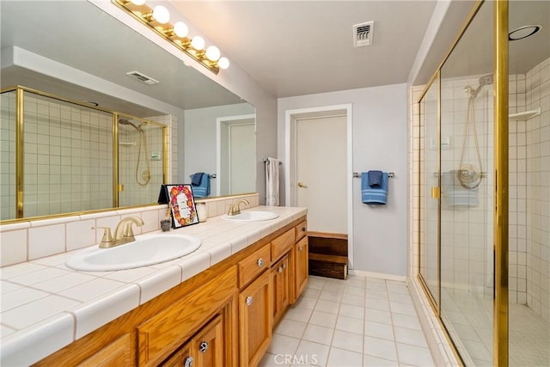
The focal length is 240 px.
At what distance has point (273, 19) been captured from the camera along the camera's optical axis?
1.57m

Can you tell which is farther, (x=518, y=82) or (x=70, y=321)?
(x=518, y=82)

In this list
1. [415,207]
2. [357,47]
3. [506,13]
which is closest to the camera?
[506,13]

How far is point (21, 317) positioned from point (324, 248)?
262cm

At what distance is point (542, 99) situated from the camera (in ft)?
5.25

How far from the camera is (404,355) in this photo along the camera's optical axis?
4.97 feet

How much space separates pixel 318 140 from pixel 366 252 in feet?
4.82

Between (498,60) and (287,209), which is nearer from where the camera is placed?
(498,60)

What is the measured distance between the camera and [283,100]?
3.06 m

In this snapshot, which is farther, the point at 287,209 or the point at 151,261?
the point at 287,209

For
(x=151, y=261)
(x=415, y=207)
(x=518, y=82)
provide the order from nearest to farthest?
(x=151, y=261), (x=518, y=82), (x=415, y=207)

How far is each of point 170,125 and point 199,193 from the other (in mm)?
496

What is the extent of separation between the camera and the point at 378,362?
1.45 metres

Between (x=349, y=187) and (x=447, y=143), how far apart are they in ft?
3.90

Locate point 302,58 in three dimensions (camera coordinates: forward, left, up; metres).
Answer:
(2.07, -0.24, 1.06)

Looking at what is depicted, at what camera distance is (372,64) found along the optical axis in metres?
2.17

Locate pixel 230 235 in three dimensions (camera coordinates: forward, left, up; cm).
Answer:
(117, 21, -25)

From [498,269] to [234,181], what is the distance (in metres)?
1.75

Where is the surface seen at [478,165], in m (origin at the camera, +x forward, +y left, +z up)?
(1.34, -1.12, 0.10)

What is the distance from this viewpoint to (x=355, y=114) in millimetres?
2773

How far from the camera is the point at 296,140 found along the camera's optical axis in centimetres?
325

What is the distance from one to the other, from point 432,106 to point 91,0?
228cm

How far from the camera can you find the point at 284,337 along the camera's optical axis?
1.69m
